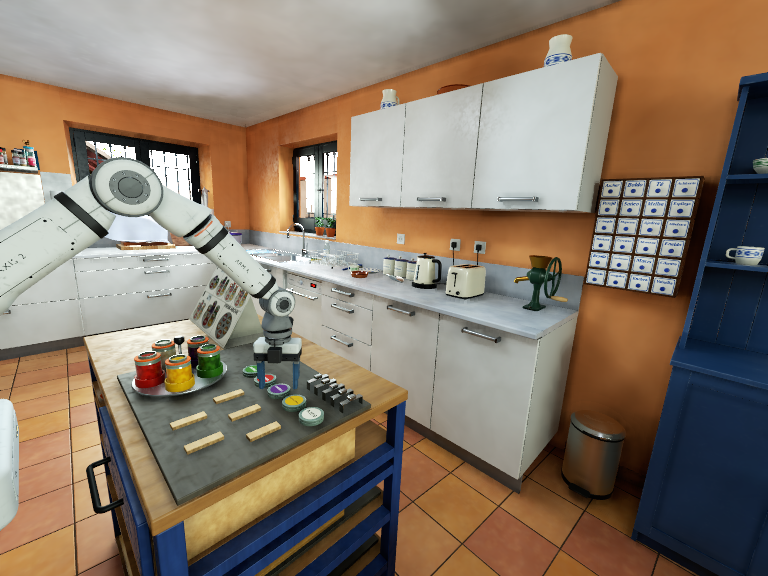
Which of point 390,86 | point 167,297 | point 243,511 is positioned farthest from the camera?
point 167,297

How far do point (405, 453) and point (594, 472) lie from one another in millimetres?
992

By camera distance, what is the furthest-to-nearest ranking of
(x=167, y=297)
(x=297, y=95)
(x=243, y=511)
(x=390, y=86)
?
(x=167, y=297) > (x=297, y=95) > (x=390, y=86) > (x=243, y=511)

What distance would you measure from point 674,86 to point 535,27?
814 mm

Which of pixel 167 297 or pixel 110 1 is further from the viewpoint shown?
pixel 167 297

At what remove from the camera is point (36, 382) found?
2600 millimetres

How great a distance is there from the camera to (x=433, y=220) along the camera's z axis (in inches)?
101.67

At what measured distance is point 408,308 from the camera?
2063mm

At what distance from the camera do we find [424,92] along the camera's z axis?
2502 mm

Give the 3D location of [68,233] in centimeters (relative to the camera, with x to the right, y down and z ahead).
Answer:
(-50.3, -8.7, 53.5)

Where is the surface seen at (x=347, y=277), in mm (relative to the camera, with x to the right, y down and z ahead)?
(-286, -82, 2626)

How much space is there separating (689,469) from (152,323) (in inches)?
173.19

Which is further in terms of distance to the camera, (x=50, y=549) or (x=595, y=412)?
(x=595, y=412)

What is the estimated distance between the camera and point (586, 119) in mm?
1519

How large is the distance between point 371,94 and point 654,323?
8.651 ft

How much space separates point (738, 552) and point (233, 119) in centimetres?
532.3

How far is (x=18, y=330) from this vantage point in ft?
9.610

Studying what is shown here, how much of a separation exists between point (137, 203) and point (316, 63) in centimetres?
246.0

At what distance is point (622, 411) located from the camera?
1852mm

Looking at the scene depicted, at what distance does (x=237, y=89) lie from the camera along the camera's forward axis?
312.0 centimetres

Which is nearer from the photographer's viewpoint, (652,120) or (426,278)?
(652,120)

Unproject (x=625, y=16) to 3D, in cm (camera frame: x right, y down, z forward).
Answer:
(118.4, -133.1, 164.4)

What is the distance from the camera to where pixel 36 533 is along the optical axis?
1424mm
